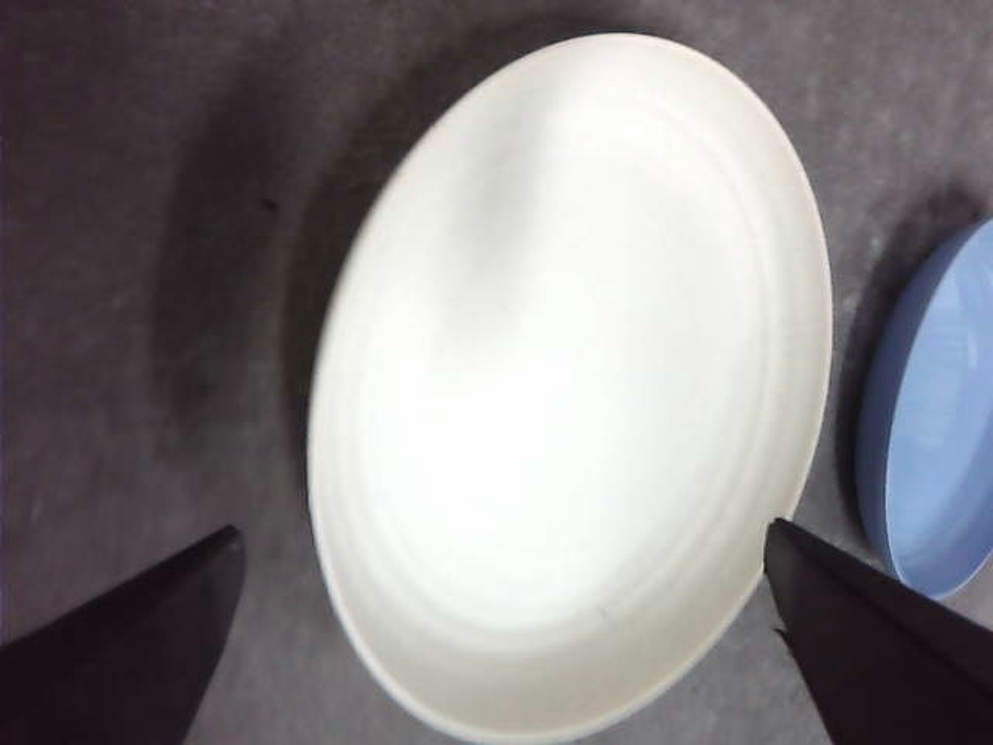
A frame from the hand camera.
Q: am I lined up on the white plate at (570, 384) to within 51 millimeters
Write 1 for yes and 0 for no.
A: 1
